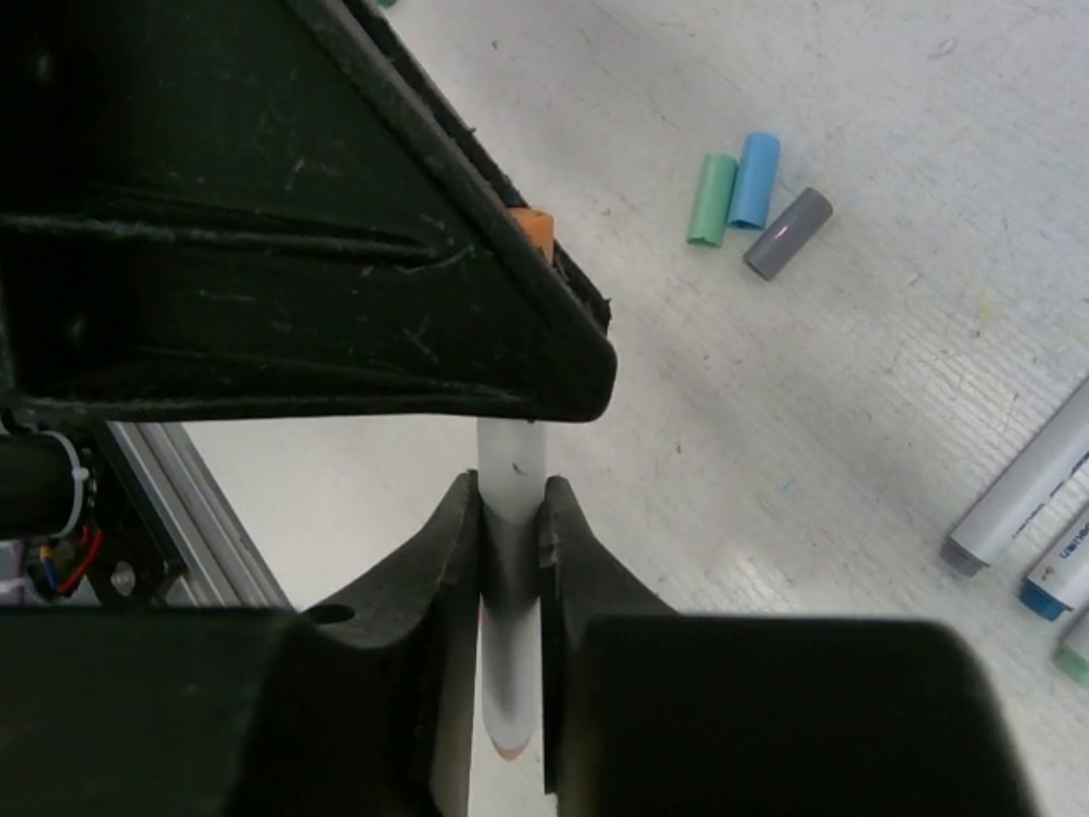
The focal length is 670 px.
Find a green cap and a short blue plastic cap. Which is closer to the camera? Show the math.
Green cap: at (720, 169), depth: about 22.9 cm
Short blue plastic cap: at (1045, 605), depth: about 18.5 cm
Depths: 18.5 < 22.9
Closer to the camera: short blue plastic cap
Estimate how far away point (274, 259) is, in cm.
8.8
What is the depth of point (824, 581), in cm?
22.0
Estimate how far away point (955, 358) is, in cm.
20.3
